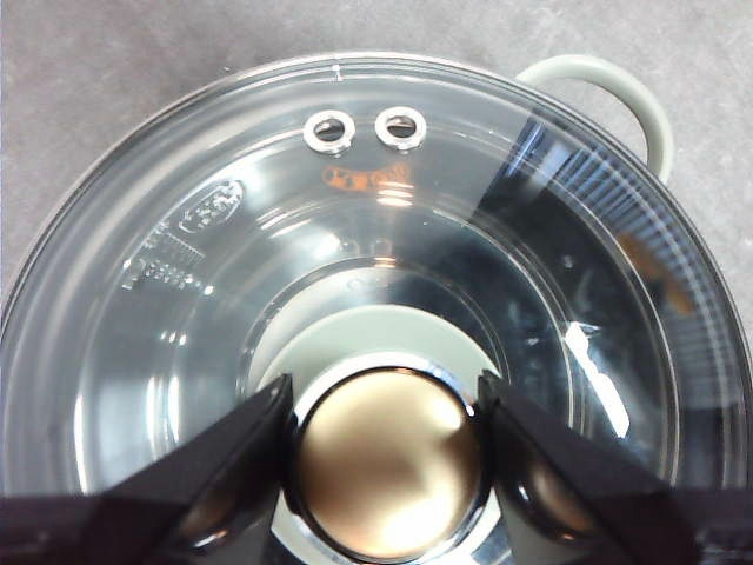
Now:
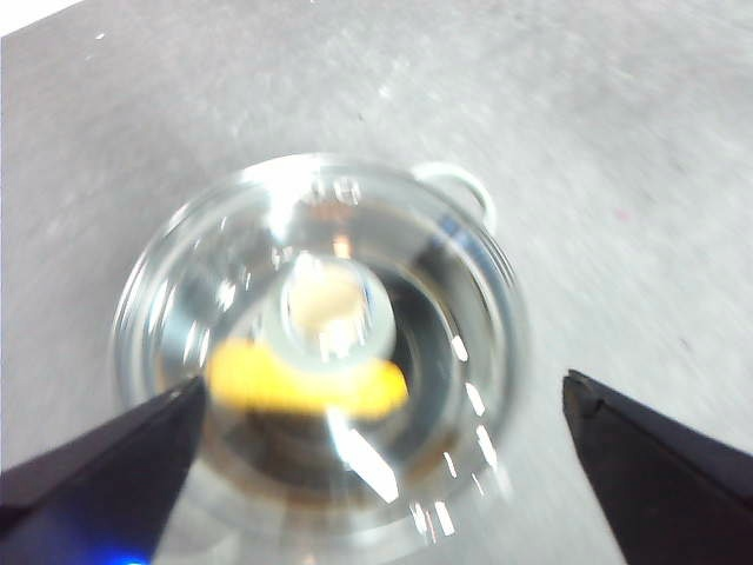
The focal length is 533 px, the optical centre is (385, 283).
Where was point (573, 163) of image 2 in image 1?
[735, 29]
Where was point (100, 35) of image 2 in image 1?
out of view
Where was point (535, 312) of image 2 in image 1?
hidden
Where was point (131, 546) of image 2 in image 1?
on the gripper
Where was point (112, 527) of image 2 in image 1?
on the gripper
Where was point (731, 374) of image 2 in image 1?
out of view
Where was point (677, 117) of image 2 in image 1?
out of view
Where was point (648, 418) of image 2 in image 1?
on the gripper
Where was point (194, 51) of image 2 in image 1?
out of view
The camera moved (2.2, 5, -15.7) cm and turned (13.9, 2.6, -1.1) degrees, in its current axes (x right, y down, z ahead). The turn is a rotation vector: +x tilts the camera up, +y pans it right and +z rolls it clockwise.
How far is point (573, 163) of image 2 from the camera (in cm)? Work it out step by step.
In image 1: (735, 29)
Lens distortion: small
Corrected for the turn = (735, 29) rotated by (-13.9, -2.6, 1.1) degrees = (680, 184)
Shift in x = 680 − 573 = 107 px
Pixels from centre = 680 − 385 = 295 px
Depth = (focal length × move right − pixels from centre × move ahead) ÷ shift = (533 × 2.2 − 295 × (-15.7)) ÷ 107 = (1172.6 − (-4631.5)) ÷ 107 = 5804.1 ÷ 107 = 54.2 cm
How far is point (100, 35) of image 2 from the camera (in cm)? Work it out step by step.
In image 1: out of view, so can't triangulate
Depth ≈ 55.2 cm
